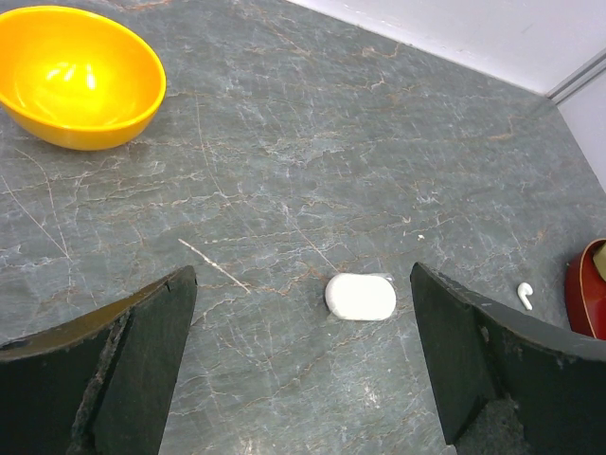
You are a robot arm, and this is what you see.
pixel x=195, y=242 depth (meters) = 0.294
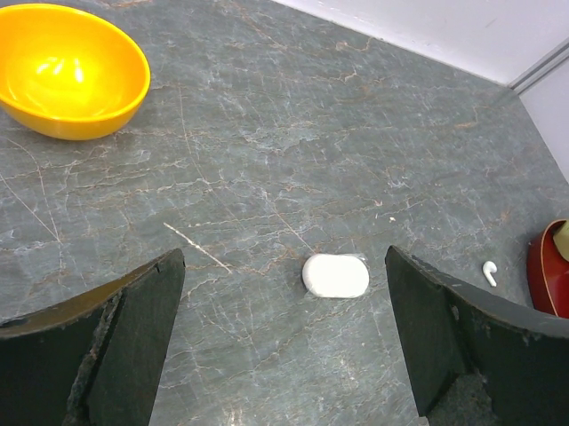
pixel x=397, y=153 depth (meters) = 0.474
